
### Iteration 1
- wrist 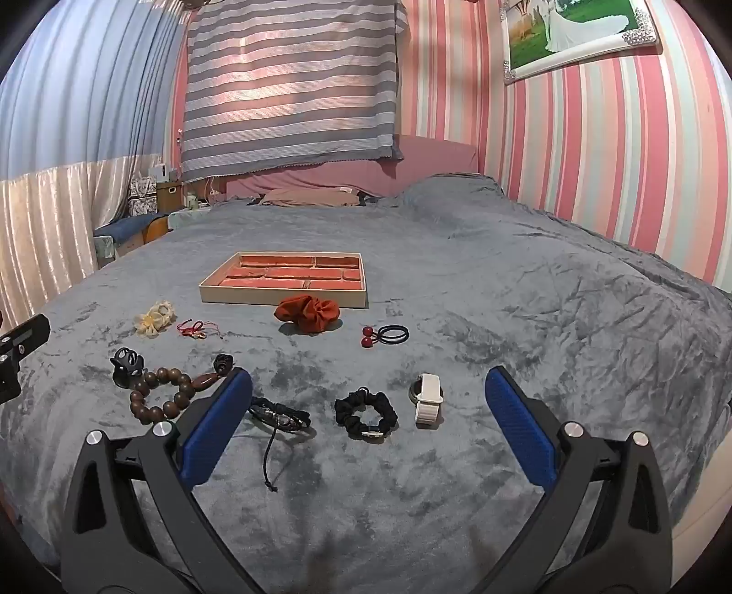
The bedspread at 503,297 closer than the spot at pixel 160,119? Yes
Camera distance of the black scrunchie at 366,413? Roughly 29.7 cm from the viewpoint.
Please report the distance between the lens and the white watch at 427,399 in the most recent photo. It's 28.1 cm away.
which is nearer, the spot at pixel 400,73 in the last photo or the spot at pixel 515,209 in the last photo It looks like the spot at pixel 515,209 in the last photo is nearer.

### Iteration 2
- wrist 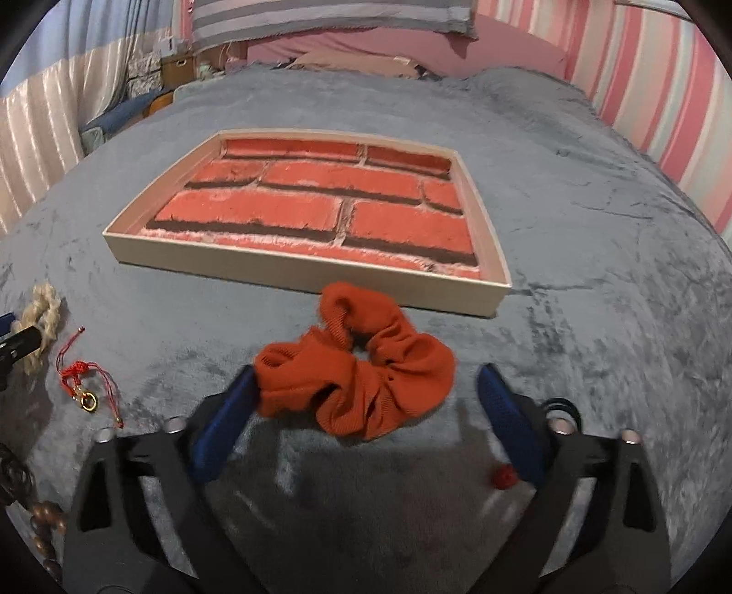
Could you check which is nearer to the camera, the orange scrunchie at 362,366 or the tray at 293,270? It looks like the orange scrunchie is nearer.
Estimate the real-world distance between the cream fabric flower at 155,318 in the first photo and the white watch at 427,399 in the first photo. About 44.6 cm, straight-line.
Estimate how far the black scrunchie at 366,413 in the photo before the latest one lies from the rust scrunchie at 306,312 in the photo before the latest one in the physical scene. It's about 17.8 cm.

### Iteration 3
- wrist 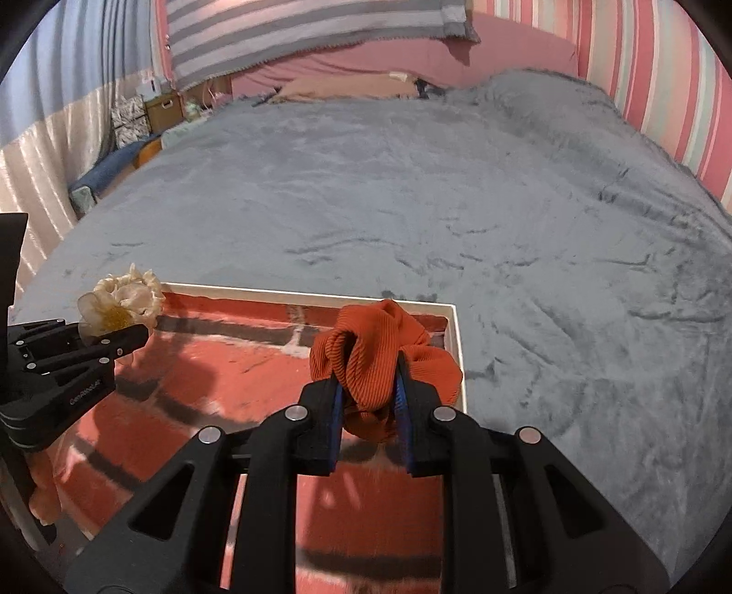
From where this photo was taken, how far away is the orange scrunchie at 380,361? About 10.2 cm from the camera.

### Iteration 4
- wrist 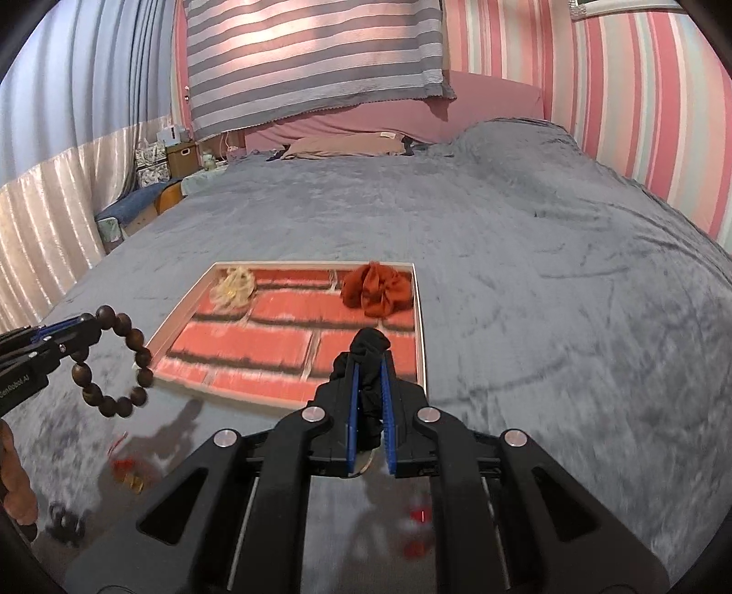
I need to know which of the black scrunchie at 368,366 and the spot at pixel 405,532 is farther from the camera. The spot at pixel 405,532 is further away.
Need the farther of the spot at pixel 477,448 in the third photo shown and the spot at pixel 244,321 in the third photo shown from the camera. That would be the spot at pixel 244,321 in the third photo shown.
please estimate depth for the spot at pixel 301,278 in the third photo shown 26.3 cm from the camera.
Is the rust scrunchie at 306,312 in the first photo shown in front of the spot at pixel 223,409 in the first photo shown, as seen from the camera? No
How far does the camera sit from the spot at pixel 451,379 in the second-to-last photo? Maybe 11.1 cm.
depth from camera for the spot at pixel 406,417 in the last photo The camera is 7.4 cm from the spot at pixel 406,417 in the last photo.
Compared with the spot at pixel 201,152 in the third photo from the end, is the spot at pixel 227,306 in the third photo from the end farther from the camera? No
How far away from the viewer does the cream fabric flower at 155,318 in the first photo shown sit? Its depth is about 38.6 cm.
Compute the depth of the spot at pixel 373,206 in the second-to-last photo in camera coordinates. Somewhere near 35.0 cm.
